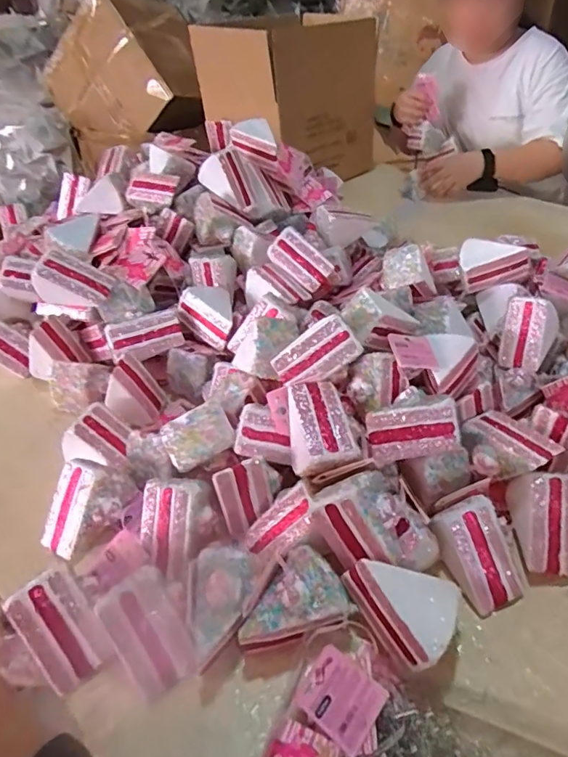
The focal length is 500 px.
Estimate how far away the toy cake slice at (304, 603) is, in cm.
42.6
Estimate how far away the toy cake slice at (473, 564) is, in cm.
46.1
